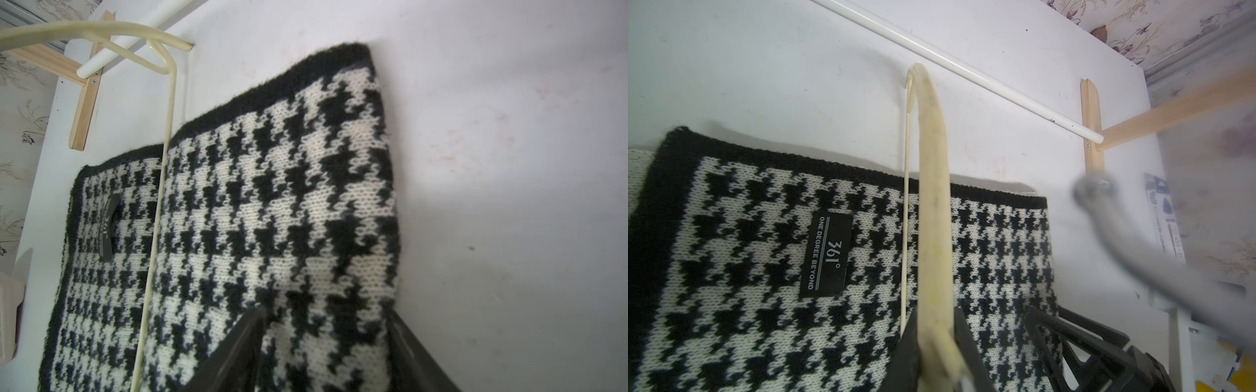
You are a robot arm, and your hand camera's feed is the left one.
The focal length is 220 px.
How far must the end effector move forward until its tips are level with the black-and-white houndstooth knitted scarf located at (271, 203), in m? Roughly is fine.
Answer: 0.03m.
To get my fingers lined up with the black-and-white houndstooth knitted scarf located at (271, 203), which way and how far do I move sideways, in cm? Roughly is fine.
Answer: Roughly 2cm left.
